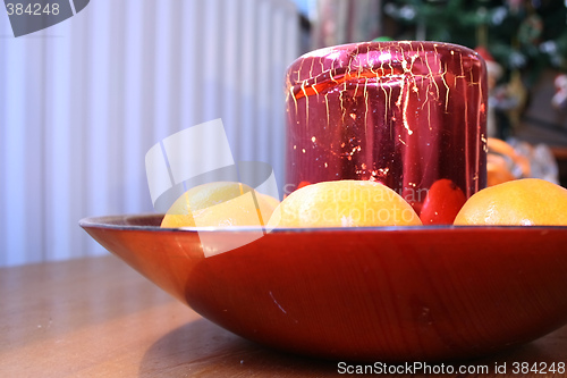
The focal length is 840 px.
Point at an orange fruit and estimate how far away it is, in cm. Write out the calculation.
Pixel: (344, 207)
Opposite edges: (274, 210), (409, 206)
Size in the image = √((409 - 274)² + (210 - 206)²) = 135 px
True size ≈ 5.7 cm
Depth = focal length · true size / size in the image = 840 · 5.7 / 135 = 35.5 cm
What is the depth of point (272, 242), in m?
0.31
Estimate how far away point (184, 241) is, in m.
0.32
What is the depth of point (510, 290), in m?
0.32
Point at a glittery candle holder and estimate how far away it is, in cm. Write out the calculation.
Pixel: (388, 116)
Opposite edges: (288, 114), (485, 118)
Size in the image = √((485 - 288)² + (118 - 114)²) = 197 px
True size ≈ 9.9 cm
Depth = focal length · true size / size in the image = 840 · 9.9 / 197 = 42.2 cm
